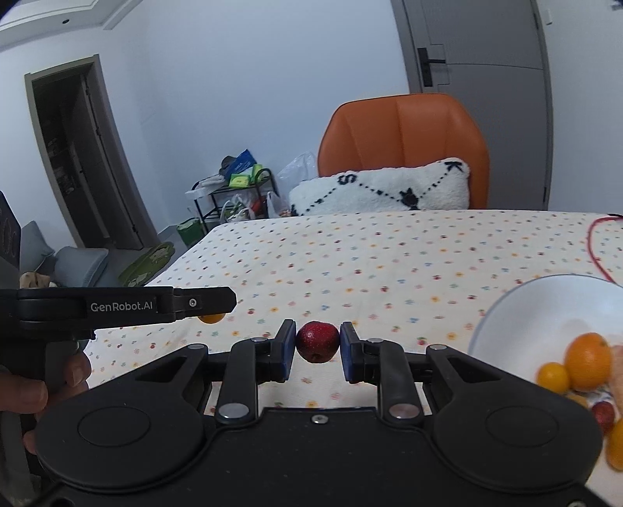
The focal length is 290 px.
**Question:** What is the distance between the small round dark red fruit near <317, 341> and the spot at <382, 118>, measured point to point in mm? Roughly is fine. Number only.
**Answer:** 800

